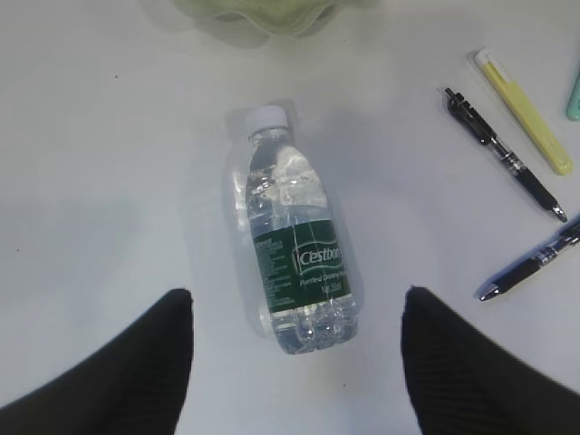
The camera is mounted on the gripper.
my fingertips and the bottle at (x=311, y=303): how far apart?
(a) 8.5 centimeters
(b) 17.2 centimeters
(b)
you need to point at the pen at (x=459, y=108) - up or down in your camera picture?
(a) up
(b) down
(a)
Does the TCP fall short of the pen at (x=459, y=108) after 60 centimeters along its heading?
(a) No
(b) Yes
(a)
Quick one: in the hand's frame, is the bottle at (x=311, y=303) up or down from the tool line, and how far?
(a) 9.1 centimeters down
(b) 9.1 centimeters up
(a)
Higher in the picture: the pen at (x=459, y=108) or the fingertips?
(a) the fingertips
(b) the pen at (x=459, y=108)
(b)
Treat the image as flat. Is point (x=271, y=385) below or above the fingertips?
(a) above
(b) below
(b)
